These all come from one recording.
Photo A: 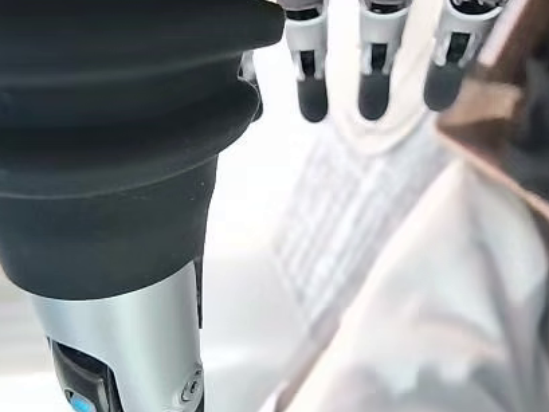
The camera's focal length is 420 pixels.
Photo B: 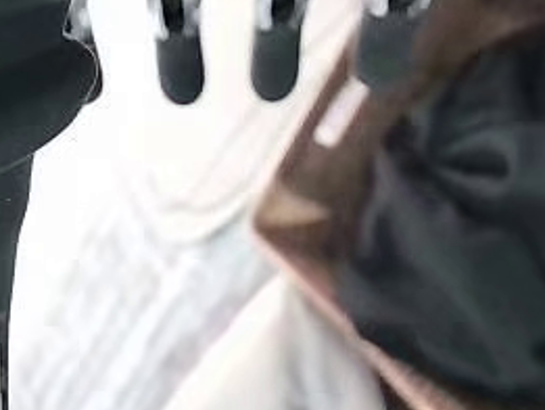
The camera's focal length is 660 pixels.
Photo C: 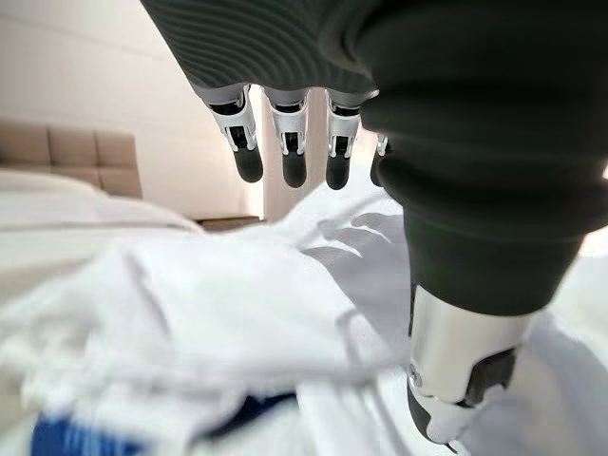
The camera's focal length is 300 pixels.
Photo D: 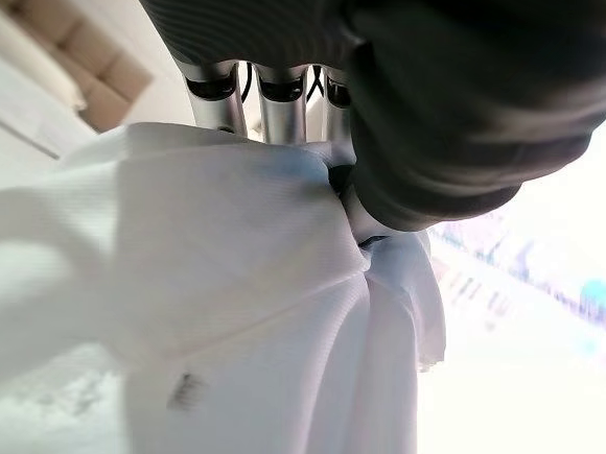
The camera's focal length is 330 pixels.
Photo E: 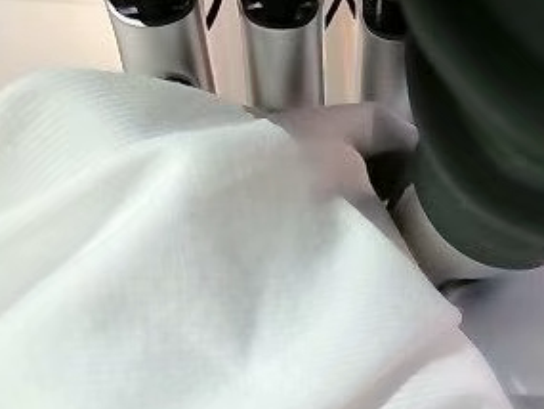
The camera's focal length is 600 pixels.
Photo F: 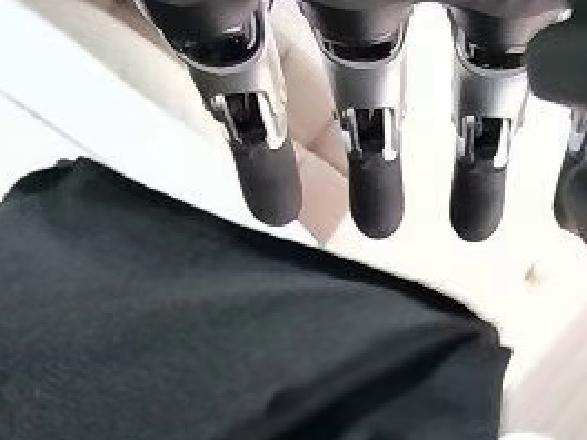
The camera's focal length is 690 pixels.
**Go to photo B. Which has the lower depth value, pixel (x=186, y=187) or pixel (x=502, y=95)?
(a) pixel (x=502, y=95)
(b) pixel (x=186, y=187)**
a

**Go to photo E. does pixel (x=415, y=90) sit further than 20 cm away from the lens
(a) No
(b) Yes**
a

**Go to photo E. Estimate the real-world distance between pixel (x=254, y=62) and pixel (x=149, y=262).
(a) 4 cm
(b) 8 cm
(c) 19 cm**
b

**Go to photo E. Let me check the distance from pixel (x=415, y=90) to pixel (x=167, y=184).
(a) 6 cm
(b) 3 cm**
b

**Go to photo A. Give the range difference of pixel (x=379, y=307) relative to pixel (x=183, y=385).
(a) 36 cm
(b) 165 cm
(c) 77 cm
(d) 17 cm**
a

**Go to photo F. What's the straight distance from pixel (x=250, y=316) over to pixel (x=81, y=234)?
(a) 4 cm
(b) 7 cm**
b

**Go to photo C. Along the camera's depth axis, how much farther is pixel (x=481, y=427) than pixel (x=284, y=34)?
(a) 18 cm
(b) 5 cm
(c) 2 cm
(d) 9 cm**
b

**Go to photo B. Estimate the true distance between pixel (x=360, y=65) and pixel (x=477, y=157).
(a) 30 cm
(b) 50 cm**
a

